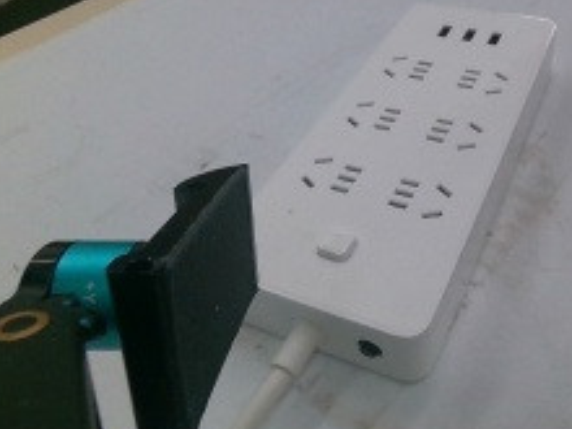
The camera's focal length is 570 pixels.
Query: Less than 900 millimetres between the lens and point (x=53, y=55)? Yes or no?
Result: Yes
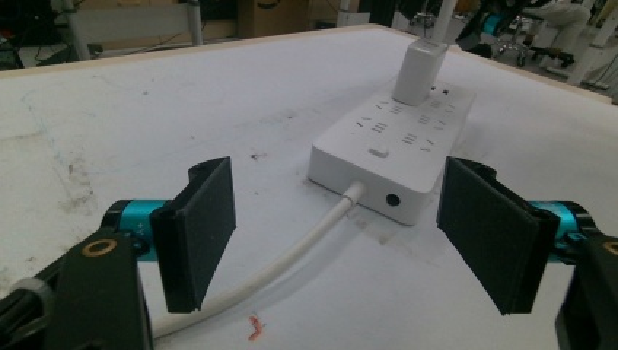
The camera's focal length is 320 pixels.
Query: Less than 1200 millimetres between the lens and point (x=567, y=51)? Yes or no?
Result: No
